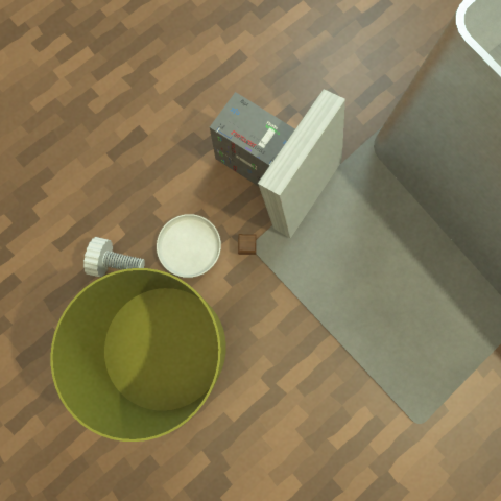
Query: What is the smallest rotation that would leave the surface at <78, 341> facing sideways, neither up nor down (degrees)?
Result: 1°.
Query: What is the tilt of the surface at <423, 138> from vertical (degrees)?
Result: 0°.
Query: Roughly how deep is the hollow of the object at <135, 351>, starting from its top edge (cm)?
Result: 12 cm.
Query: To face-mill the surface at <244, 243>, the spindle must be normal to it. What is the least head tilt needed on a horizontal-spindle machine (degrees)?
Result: 88°.
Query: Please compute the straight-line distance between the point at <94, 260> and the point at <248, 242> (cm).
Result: 15 cm.
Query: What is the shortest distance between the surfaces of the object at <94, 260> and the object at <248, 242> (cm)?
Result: 9 cm.
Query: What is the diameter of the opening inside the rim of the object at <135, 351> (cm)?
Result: 12 cm.
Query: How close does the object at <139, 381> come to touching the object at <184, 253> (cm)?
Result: 1 cm.
